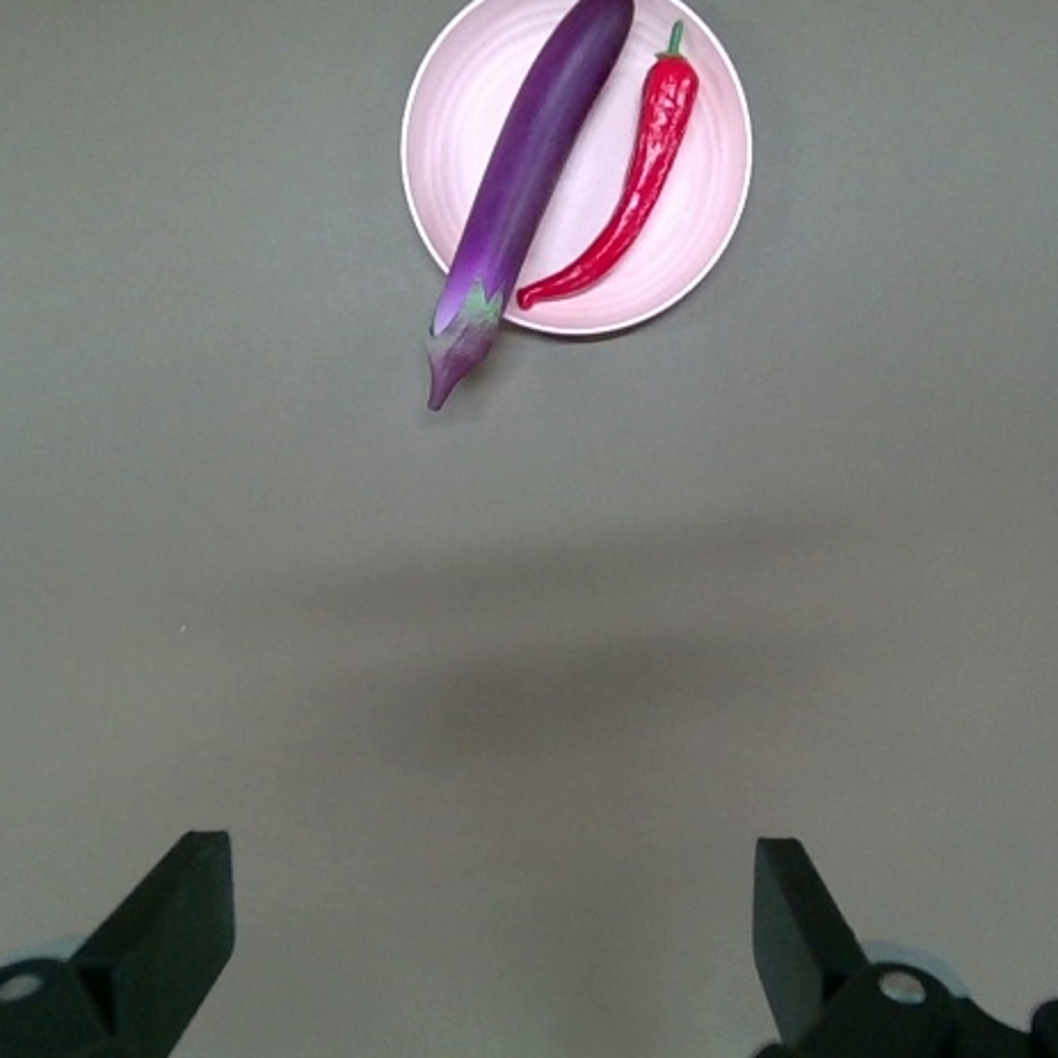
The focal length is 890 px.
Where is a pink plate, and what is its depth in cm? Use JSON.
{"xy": [478, 62], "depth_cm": 50.1}
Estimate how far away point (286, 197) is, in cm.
52.3
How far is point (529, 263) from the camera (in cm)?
52.3
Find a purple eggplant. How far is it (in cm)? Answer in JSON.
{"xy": [570, 74], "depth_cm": 47.4}
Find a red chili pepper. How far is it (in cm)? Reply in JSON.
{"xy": [670, 87], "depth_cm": 48.8}
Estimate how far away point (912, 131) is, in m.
0.517
